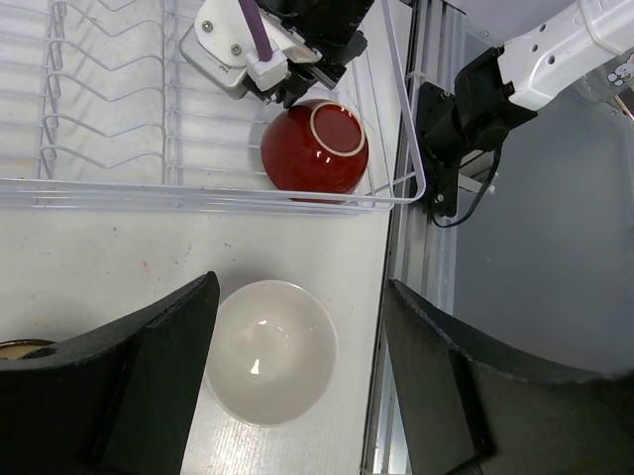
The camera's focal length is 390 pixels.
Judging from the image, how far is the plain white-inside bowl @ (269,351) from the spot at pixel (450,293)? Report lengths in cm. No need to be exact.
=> 24
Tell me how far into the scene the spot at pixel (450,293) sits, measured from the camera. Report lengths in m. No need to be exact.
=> 0.48
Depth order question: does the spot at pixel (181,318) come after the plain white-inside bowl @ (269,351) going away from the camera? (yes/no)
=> no
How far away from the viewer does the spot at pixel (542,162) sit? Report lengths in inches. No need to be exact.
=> 25
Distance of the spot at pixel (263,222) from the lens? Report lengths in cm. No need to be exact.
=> 41
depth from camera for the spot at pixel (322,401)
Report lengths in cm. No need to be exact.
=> 38
